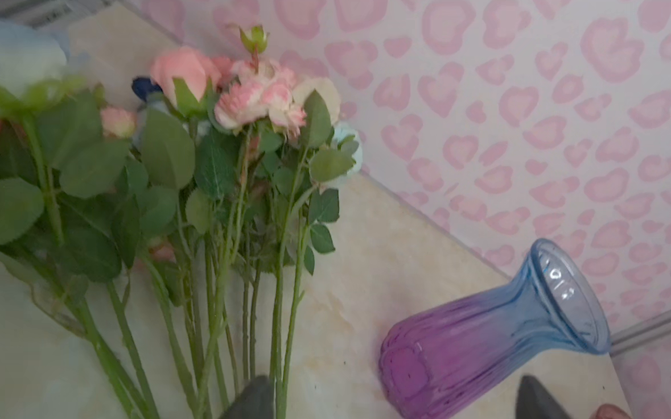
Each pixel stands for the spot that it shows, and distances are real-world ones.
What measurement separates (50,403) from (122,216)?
0.385ft

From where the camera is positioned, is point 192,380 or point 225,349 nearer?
point 192,380

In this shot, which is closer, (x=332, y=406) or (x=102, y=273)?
(x=102, y=273)

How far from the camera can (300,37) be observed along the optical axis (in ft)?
1.727

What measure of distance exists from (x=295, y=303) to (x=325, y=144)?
0.162 meters

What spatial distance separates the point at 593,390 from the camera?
27.09 inches

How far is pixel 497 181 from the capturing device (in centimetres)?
62.2

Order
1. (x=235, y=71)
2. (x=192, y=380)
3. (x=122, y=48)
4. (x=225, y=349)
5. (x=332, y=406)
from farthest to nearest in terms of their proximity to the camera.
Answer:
(x=122, y=48)
(x=235, y=71)
(x=332, y=406)
(x=225, y=349)
(x=192, y=380)

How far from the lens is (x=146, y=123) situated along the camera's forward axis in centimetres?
34.3

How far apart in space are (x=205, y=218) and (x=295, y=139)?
0.426 ft

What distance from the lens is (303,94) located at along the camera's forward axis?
16.74 inches

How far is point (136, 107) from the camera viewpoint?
0.438m

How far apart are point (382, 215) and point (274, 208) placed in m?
0.218

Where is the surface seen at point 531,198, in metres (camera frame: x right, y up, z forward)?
(0.348, 0.019, 0.631)

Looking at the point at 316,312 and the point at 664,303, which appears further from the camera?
the point at 664,303

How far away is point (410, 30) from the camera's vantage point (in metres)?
0.490

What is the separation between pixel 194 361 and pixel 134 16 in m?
0.414

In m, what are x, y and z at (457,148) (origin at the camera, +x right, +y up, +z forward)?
(0.199, 0.094, 0.593)

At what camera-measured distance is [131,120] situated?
0.355 meters

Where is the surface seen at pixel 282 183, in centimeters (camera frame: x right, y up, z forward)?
(-5.4, 2.7, 42.3)

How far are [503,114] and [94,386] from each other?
21.36 inches

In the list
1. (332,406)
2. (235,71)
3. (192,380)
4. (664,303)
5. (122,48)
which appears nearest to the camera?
(192,380)

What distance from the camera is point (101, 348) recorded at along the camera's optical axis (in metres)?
0.293
